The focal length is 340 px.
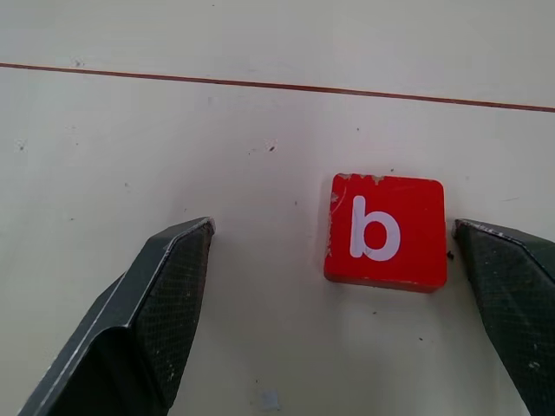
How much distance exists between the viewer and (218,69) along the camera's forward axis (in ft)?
0.415

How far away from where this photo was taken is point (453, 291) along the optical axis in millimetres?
92

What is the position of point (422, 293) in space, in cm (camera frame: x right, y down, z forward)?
(4.0, 2.3, 9.2)

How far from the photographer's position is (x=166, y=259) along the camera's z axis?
69mm

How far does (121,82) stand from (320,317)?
10.8cm

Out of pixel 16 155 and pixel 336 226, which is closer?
pixel 336 226

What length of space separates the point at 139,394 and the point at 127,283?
0.020 m

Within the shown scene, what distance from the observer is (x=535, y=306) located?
0.067 metres

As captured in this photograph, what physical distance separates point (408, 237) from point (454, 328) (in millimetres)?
26

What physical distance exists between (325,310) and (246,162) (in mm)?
52

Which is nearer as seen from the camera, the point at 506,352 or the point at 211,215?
the point at 506,352

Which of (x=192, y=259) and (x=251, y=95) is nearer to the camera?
(x=192, y=259)

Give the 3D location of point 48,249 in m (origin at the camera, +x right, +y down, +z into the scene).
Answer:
(-0.066, 0.012, 0.100)

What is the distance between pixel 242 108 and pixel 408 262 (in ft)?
0.243

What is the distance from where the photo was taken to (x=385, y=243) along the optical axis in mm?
88

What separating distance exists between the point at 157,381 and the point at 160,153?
7.2 cm

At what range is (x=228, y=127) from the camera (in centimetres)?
11.7

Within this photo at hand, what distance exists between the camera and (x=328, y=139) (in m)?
0.113

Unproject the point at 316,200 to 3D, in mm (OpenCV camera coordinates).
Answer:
(13, -2, 105)

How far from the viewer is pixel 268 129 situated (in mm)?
116

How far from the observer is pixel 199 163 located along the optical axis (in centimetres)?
11.1
